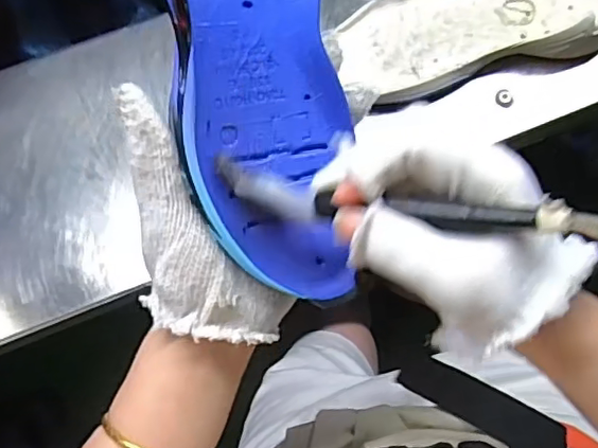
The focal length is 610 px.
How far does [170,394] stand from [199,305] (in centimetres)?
5.0

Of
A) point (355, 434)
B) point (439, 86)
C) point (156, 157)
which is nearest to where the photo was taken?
point (156, 157)

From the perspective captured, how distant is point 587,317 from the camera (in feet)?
0.857

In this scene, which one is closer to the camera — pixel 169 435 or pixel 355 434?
pixel 169 435

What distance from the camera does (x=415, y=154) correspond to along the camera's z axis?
25.0 centimetres

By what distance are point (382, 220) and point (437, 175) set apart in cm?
3.0

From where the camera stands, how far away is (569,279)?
0.778 feet

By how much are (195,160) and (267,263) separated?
6.5cm

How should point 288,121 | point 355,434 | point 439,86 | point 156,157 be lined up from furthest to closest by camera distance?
point 439,86 → point 355,434 → point 288,121 → point 156,157

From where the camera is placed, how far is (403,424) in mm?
443

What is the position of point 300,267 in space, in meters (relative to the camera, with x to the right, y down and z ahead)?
(0.002, 0.023, 0.323)

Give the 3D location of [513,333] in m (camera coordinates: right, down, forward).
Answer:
(0.088, 0.044, 0.238)

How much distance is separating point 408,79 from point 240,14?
0.282m

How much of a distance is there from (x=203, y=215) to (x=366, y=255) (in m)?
0.090

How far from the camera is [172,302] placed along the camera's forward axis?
306 mm

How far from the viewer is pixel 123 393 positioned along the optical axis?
333 millimetres

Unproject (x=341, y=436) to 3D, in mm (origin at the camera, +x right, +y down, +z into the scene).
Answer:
(33, 155, 437)

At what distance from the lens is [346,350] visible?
714 mm

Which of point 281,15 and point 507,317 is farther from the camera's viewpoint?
point 281,15

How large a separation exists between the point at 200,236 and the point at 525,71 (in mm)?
389

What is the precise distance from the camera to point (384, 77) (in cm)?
55.4

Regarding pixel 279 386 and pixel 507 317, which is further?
pixel 279 386

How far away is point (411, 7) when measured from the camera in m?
0.560
